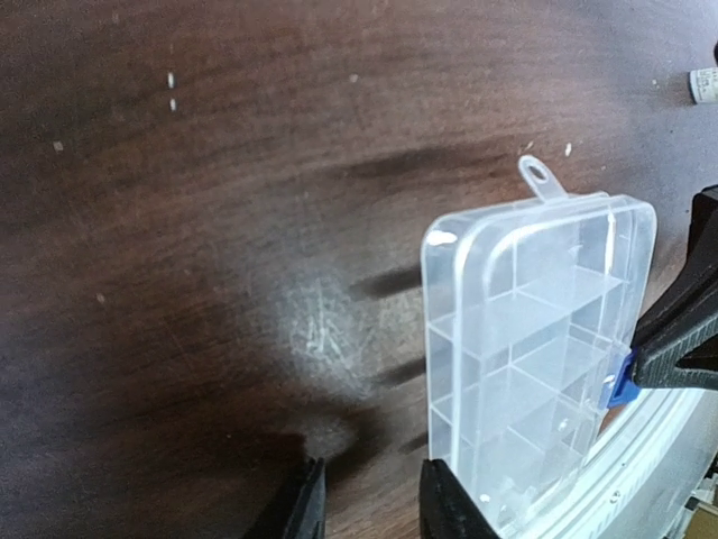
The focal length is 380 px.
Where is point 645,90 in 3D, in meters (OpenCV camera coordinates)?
(0.156, -0.107, 0.155)

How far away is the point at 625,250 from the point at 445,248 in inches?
2.34

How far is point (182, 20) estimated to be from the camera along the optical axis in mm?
65

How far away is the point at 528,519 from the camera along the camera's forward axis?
15.1 centimetres

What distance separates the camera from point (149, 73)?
0.065 meters

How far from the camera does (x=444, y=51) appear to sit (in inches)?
3.76

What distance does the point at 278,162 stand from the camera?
0.081 meters

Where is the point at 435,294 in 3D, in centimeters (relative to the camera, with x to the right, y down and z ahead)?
(1.8, 0.4, 10.1)

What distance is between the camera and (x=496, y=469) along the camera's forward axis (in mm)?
114

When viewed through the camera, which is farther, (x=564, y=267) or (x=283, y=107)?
(x=564, y=267)

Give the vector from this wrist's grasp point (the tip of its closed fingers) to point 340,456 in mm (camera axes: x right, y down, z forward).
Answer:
(-9, -3, 7)

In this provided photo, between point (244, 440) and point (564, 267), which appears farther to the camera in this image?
point (564, 267)

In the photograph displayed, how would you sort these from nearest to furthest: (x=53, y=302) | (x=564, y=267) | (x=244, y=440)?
(x=53, y=302) < (x=244, y=440) < (x=564, y=267)

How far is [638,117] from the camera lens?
0.498 feet

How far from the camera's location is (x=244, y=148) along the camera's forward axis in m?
0.077

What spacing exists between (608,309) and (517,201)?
46 mm

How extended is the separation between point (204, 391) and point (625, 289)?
0.409 feet

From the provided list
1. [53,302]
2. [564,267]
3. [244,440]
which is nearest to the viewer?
[53,302]

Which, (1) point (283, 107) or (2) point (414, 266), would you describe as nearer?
(1) point (283, 107)

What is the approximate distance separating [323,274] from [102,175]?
0.184 ft

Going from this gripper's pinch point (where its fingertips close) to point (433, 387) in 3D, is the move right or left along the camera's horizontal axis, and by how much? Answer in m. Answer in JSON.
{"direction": "right", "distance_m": 0.018}

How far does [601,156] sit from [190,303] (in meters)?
0.163

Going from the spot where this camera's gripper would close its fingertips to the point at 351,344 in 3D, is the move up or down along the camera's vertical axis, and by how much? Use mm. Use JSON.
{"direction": "up", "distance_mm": 37}

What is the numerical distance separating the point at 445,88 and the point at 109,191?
91 mm

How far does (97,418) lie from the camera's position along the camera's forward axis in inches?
2.73

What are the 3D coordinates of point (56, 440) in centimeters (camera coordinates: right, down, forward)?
(-7.6, 3.9, 6.5)

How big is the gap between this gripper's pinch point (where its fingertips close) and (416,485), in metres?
0.032
